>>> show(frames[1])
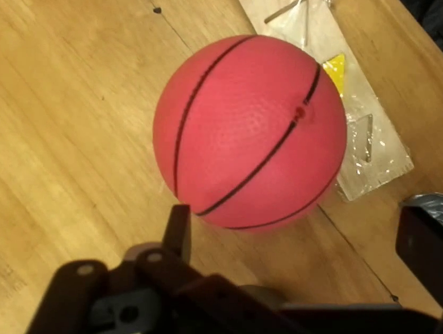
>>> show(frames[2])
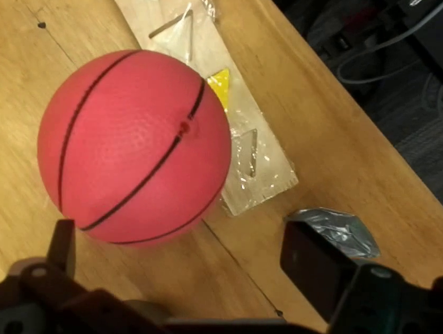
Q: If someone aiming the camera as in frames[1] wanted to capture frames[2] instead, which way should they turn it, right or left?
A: right
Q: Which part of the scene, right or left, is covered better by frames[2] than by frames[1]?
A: right
